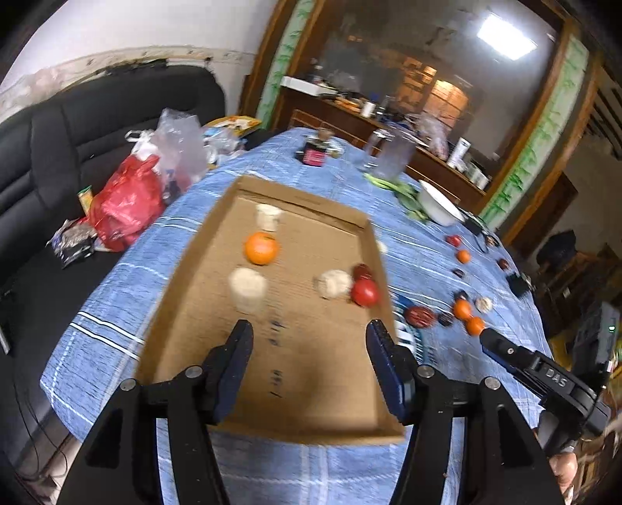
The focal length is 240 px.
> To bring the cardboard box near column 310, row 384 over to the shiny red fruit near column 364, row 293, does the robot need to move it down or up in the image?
up
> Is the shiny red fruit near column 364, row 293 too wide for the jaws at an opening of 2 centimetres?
yes
